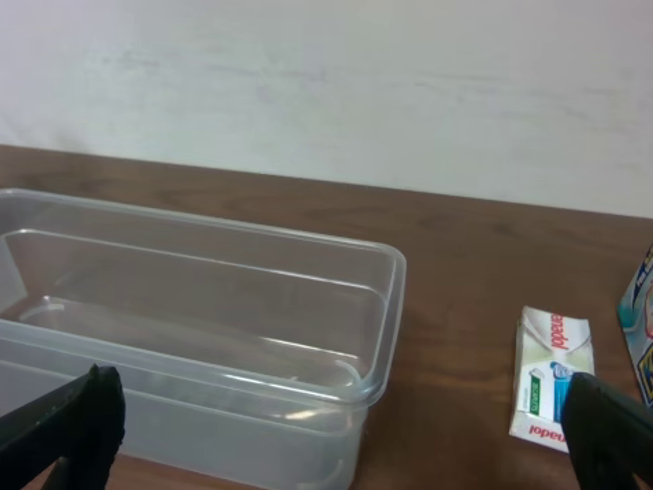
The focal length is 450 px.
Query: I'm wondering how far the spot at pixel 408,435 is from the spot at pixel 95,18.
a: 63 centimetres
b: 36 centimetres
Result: a
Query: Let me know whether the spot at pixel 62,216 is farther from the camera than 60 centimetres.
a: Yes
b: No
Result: b
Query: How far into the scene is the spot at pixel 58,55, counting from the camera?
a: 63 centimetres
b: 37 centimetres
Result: a
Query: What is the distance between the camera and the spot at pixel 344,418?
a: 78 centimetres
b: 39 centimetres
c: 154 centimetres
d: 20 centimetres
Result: d
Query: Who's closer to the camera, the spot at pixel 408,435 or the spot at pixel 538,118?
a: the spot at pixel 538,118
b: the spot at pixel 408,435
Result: b
